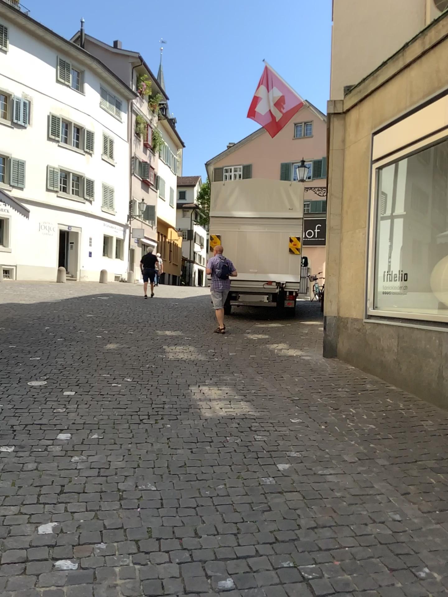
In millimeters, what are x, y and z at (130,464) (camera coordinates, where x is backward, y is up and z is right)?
(-3342, -1127, -635)

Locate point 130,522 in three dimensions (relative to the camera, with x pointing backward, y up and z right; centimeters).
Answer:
(-262, -119, -50)

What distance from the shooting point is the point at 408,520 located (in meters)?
2.81

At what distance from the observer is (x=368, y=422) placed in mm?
4406

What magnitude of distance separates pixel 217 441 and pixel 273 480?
734mm

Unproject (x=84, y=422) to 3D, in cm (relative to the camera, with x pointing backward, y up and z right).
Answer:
(-410, -104, -116)

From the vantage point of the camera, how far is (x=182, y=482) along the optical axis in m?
3.11

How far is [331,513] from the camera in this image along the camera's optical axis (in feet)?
9.34

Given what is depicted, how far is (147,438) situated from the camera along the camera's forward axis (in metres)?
3.82

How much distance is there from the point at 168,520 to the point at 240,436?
1378 millimetres

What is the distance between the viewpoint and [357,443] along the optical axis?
3.92m

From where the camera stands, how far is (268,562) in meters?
2.34

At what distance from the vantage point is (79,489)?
2943 mm

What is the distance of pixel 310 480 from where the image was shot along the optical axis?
3252mm

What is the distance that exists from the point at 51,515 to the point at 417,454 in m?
2.60
